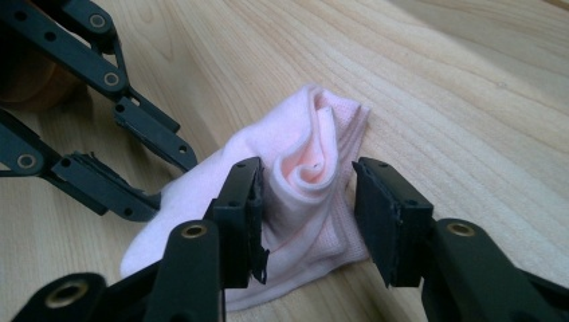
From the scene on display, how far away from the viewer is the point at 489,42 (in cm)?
12.9

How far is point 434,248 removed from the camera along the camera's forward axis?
2.45 inches

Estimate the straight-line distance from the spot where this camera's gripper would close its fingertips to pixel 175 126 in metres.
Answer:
0.06

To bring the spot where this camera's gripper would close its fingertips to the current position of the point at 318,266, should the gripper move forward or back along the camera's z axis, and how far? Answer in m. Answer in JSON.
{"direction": "back", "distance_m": 0.020}

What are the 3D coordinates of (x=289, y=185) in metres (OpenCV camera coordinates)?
(0.001, 0.007, 0.084)

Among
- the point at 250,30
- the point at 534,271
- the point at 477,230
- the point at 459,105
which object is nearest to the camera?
the point at 477,230

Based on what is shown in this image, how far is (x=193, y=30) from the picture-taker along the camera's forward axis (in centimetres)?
18.7

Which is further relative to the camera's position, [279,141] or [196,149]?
[196,149]

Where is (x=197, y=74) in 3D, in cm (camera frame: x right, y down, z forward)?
(-4.9, -5.0, 16.7)

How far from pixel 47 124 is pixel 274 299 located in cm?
18.1

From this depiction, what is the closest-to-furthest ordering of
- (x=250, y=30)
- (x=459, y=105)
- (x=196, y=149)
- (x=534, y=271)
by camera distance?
(x=534, y=271) < (x=459, y=105) < (x=196, y=149) < (x=250, y=30)

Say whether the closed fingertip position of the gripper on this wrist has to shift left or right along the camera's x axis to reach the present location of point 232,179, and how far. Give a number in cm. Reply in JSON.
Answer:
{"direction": "left", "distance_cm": 2.3}

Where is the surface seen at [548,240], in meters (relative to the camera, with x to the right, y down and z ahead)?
(0.084, 0.026, 0.092)

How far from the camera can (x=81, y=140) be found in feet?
0.55

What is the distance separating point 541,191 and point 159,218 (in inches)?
5.13

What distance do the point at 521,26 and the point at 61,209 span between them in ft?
0.78

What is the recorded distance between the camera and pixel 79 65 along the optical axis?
107 mm

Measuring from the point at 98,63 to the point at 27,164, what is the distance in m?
0.04

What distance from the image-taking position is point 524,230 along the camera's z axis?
0.10 m

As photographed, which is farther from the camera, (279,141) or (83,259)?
(83,259)

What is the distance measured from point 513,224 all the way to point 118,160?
17.5 centimetres

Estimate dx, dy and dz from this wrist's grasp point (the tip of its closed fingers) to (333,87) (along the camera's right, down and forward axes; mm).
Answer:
(15, -41, 27)

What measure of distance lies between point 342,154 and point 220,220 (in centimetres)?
5.1

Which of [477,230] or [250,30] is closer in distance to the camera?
[477,230]

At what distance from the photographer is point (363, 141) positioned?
0.12 m

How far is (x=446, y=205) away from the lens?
104mm

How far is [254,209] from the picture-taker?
72 mm
